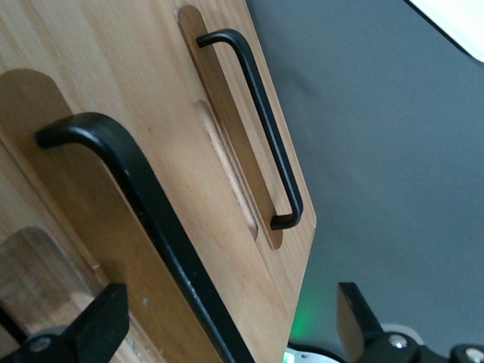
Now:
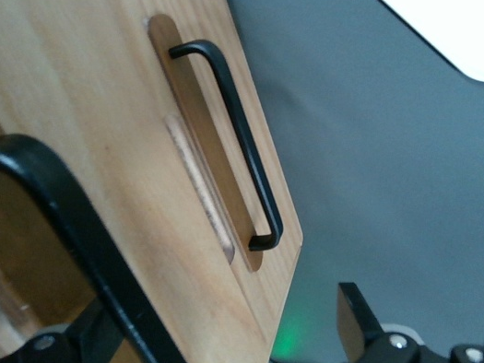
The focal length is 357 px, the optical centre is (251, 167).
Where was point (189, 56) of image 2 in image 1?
[214, 45]
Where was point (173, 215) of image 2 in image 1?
[206, 193]
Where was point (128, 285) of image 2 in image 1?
[185, 246]
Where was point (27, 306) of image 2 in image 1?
[97, 265]
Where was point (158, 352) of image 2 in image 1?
[210, 307]
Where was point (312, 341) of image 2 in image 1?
[325, 321]
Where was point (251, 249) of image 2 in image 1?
[272, 228]
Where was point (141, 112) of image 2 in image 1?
[176, 97]
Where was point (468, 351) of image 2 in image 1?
on the gripper
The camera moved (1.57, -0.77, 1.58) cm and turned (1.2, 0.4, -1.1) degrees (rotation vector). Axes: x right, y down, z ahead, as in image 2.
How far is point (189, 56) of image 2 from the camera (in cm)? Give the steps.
Match in image 1: (214, 45)
Lens distortion: small
With the camera's turn undone = (214, 45) rotated by (-1.2, -0.4, 1.1) degrees = (214, 53)
Parallax in x = 214 - 189 = 25 px
Pixels from centre = 214 - 251 = -37 px
Depth = (focal length * move right - pixels from centre * move ahead) / parallax = (357 * 1.57 - (-37) * 1.58) / 25 = (560.49 - (-58.46)) / 25 = 618.95 / 25 = 24.8 cm
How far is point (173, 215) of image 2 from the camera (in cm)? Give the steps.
Match in image 1: (206, 193)
Lens distortion: small
With the camera's turn undone = (206, 193) rotated by (-1.2, -0.4, 1.1) degrees = (203, 200)
Parallax in x = 203 - 173 = 30 px
Pixels from centre = 203 - 251 = -48 px
Depth = (focal length * move right - pixels from centre * move ahead) / parallax = (357 * 1.57 - (-48) * 1.58) / 30 = (560.49 - (-75.84)) / 30 = 636.33 / 30 = 21.2 cm
